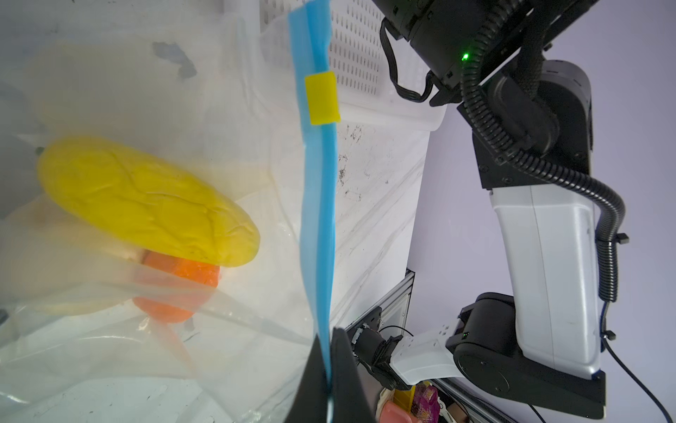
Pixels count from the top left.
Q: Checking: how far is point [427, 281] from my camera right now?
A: 76.4 centimetres
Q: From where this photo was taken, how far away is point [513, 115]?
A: 14.2 centimetres
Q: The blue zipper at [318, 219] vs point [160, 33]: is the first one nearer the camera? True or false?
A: true
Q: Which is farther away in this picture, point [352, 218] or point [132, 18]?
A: point [352, 218]
